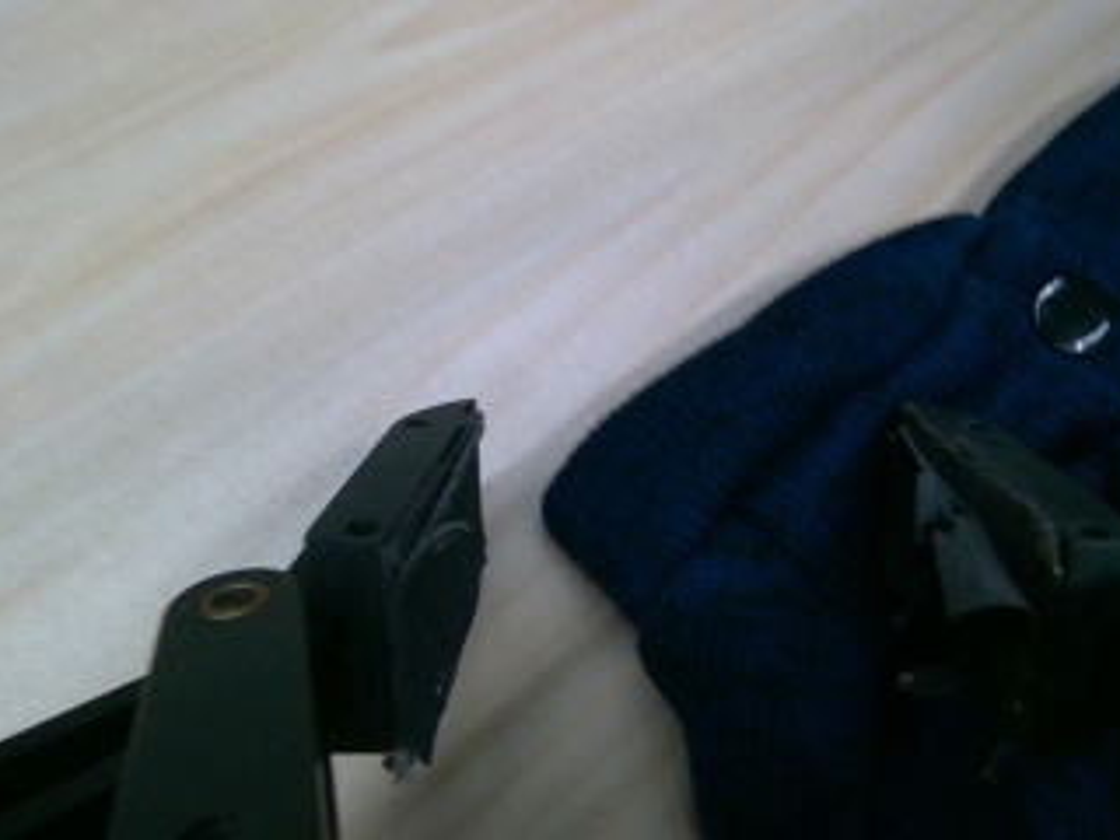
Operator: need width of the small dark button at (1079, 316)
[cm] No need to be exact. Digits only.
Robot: 1
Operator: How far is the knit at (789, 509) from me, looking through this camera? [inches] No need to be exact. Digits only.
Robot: 4
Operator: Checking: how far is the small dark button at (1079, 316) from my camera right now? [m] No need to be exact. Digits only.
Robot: 0.10
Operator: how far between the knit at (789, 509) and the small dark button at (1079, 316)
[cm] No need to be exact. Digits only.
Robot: 5
